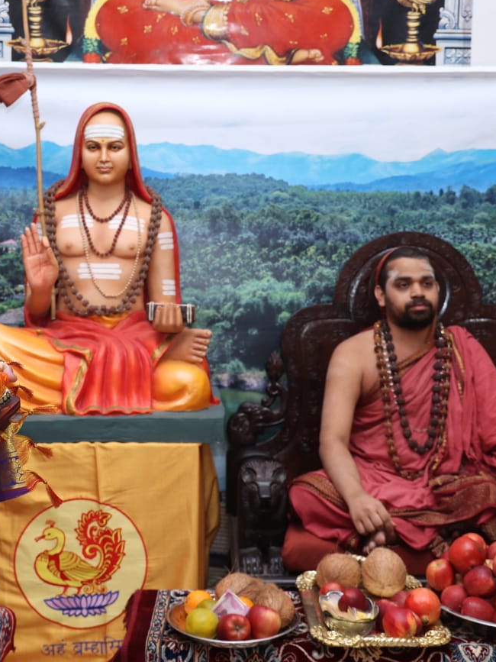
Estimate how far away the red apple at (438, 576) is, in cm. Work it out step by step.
Edges: (440, 557), (440, 591)
Physical span ≈ 10.4 cm
Apparent span = 591 − 557 = 34 px
Focal length ≈ 900 px
Depth = focal length × physical span / apparent span = 900 × 10.4 / 34 = 275.3 cm
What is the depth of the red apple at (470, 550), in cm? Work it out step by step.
Edges: (449, 561), (486, 543)
Physical span ≈ 12.6 cm
Apparent span = √((486 − 449)² + (561 − 543)²) = 41 px
Depth = focal length × physical span / apparent span = 900 × 12.6 / 41 = 276.6 cm
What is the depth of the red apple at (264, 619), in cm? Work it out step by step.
Edges: (246, 617), (280, 617)
Physical span ≈ 9.4 cm
Apparent span = 280 − 246 = 34 px
Depth = focal length × physical span / apparent span = 900 × 9.4 / 34 = 248.8 cm
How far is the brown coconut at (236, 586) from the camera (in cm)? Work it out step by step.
Edges: (215, 584), (260, 588)
Physical span ≈ 13.5 cm
Apparent span = √((260 − 215)² + (588 − 584)²) = 45 px
Depth = focal length × physical span / apparent span = 900 × 13.5 / 45 = 270.0 cm
